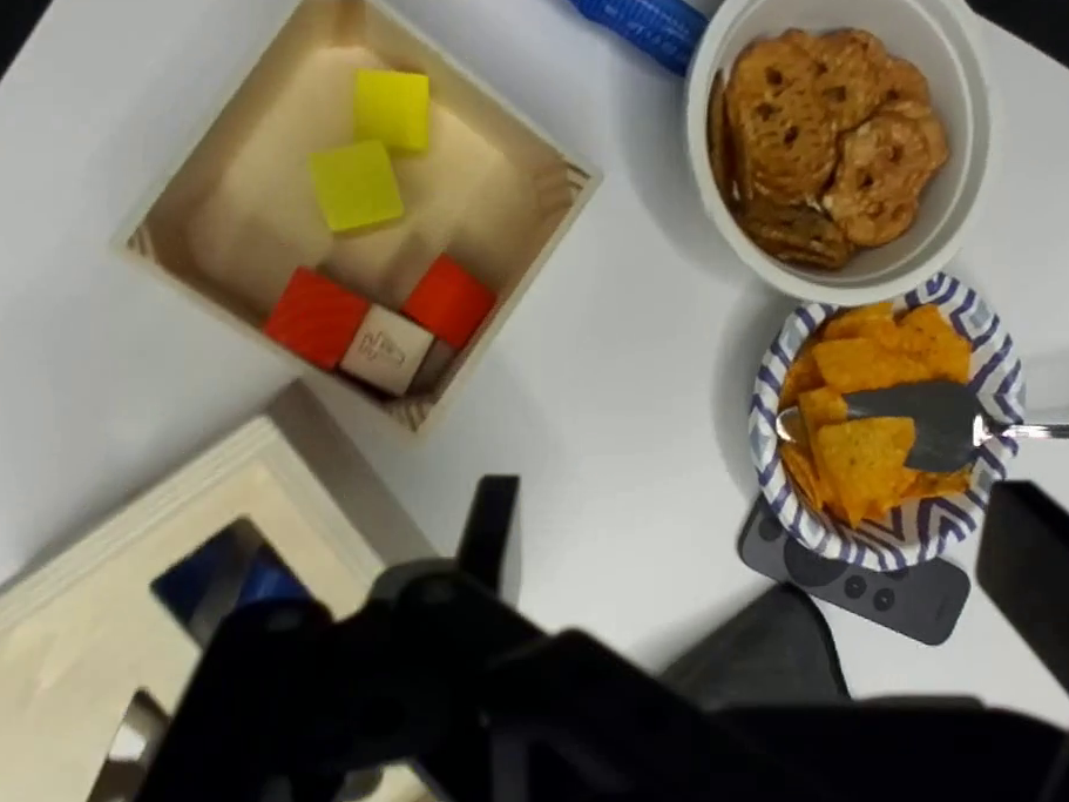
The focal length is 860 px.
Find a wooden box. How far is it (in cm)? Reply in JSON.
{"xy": [227, 228], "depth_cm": 37.0}
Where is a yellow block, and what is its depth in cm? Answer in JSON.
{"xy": [387, 91], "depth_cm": 35.2}
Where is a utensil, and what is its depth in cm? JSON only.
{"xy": [940, 404], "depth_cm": 43.5}
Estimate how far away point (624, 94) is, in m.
0.406
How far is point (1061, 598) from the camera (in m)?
0.133
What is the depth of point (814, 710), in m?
0.096
